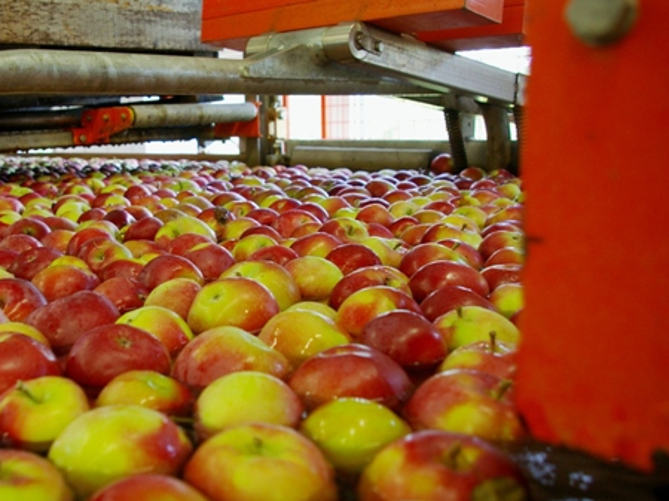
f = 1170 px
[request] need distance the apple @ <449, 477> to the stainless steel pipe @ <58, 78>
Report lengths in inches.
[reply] 25.6 inches
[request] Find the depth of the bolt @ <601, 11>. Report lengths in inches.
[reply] 17.9 inches
